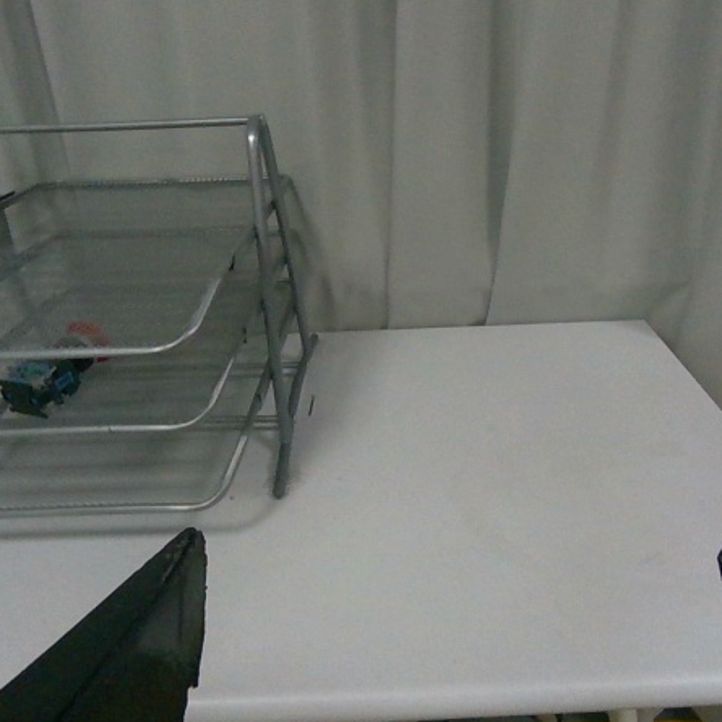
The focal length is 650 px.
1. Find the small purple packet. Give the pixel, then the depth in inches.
not in frame
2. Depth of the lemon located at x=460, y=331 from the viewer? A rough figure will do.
lemon not visible
3. Where in the image can you see the rack?
x=270, y=299
